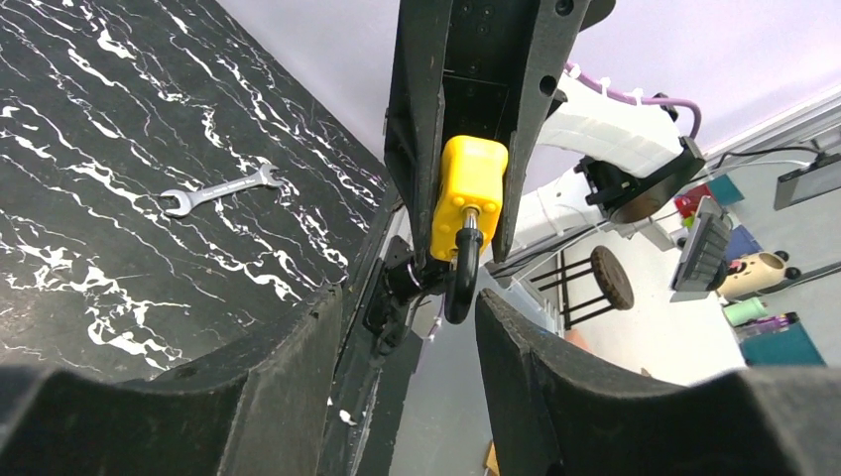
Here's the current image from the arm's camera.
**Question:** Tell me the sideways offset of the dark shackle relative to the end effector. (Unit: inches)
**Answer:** 0.8 in right

